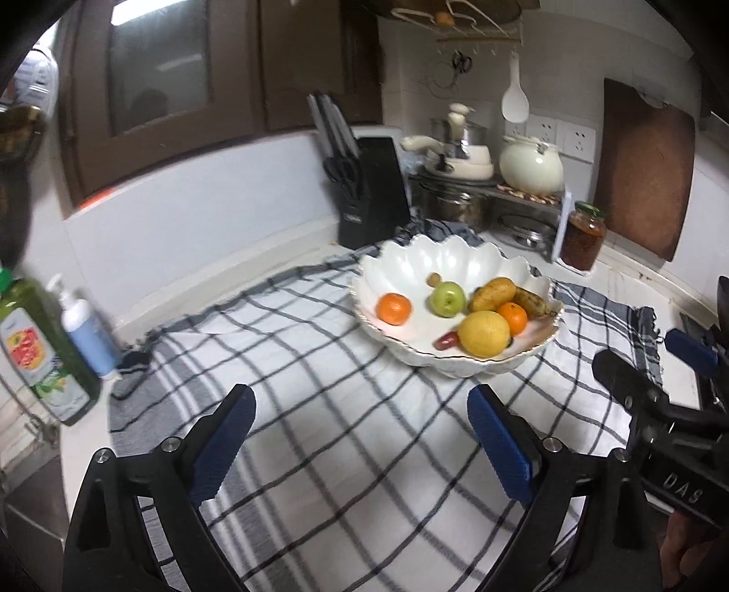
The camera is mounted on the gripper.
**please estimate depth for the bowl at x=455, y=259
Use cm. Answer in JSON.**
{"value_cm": 44.9}

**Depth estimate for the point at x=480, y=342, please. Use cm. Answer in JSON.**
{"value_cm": 29.8}

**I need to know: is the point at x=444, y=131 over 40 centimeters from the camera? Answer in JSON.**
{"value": true}

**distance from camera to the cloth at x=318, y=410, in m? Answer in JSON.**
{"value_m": 0.284}

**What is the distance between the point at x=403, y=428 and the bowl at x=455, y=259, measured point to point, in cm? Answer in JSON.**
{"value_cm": 30.1}

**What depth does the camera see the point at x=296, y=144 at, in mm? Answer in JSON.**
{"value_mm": 465}

